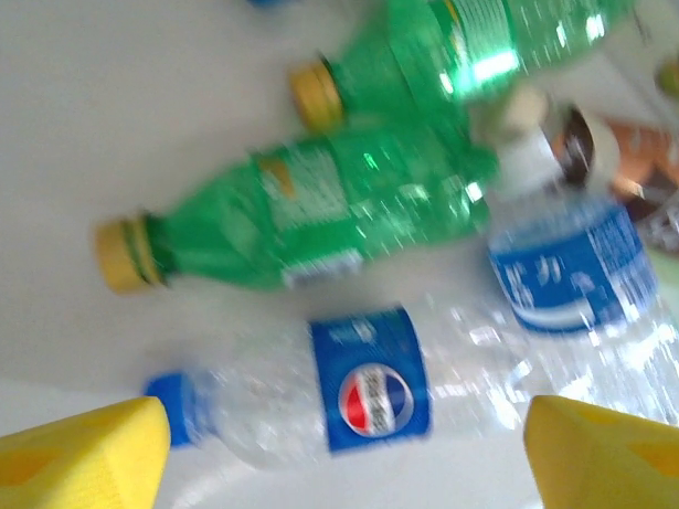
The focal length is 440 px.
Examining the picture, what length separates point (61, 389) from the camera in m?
0.189

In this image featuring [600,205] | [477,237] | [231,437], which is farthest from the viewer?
[477,237]

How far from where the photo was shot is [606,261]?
0.181 metres

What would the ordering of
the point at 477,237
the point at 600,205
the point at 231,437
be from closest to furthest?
the point at 231,437, the point at 600,205, the point at 477,237

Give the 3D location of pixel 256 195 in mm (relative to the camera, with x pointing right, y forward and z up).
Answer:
(-30, 156, 21)

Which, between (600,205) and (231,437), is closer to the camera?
(231,437)

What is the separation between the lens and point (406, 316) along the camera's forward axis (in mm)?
180

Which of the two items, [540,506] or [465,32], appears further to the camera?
[540,506]

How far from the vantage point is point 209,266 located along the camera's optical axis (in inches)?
6.44

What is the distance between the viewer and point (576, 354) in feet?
0.642

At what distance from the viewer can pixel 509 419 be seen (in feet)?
0.589

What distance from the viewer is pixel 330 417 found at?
0.162m

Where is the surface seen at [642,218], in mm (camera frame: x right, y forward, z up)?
(152, 216, 18)

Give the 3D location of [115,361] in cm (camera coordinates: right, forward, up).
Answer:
(-10.1, 19.4, -4.8)

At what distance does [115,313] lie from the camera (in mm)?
195

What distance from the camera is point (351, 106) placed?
0.194m

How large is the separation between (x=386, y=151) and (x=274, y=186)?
0.150ft

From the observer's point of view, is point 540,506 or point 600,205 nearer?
point 600,205

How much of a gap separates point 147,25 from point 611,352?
0.262m

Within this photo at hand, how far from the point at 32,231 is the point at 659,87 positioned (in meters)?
0.339

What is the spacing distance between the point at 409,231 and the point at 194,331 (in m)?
0.109

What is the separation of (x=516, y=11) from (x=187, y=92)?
15.2 centimetres

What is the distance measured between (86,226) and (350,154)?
12.4 cm
